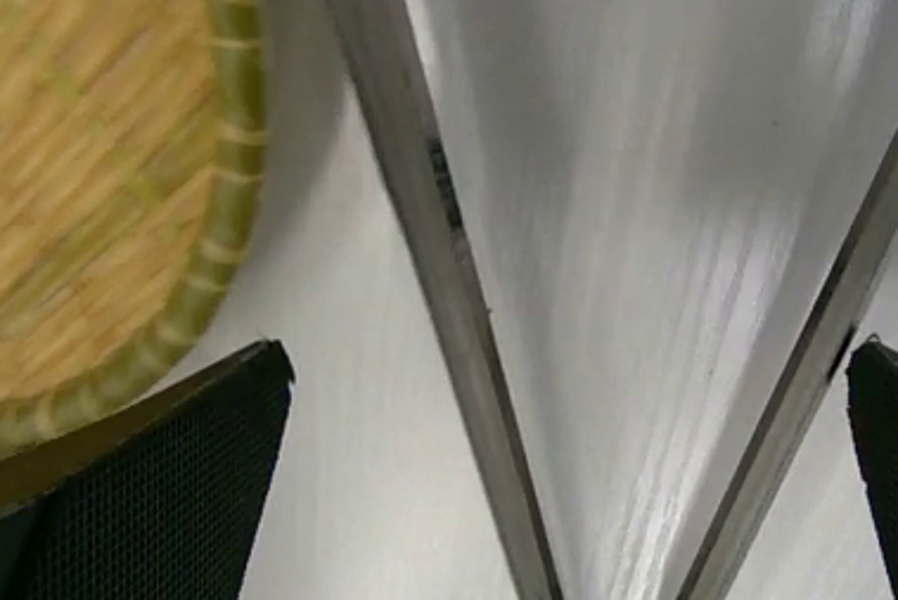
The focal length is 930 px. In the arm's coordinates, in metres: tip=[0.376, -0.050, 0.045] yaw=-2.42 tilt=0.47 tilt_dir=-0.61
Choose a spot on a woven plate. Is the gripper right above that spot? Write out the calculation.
Woven plate: at (46, 84)
Going straight down, the gripper lands at: (582, 280)
Gap right in the image ≈ -0.092 m
Gap up in the image ≈ 0.038 m
Image right, in the arm's axes = (cos(yaw), sin(yaw)) = (cos(-2.42), sin(-2.42)) = (-0.751, -0.661)
Image up, in the arm's axes = (-sin(yaw), cos(yaw)) = (0.661, -0.751)
Move = gap right · image right + gap up · image up = -0.092 · (-0.751, -0.661) + 0.038 · (0.661, -0.751) = (0.094, 0.032) m
New position = tip + move = (0.376, -0.050) + (0.094, 0.032) = (0.470, -0.018) m
Length of the move = √(0.094² + 0.032²) = 0.099 m
Lined up (within 0.02 m)? 0.099 ≥ 0.02, so no
